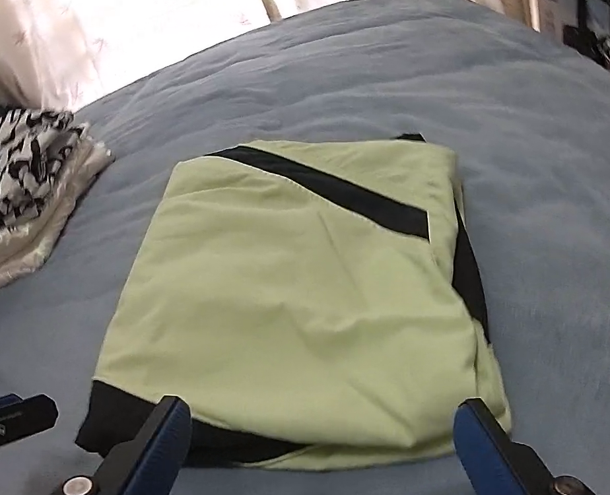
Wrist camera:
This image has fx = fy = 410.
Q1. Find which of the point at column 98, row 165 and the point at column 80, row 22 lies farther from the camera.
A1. That would be the point at column 80, row 22.

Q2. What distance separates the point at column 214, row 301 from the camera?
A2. I'd say 25.9cm.

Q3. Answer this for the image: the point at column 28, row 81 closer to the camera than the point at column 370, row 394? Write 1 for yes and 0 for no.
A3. 0

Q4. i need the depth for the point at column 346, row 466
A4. Looks like 18.8cm.

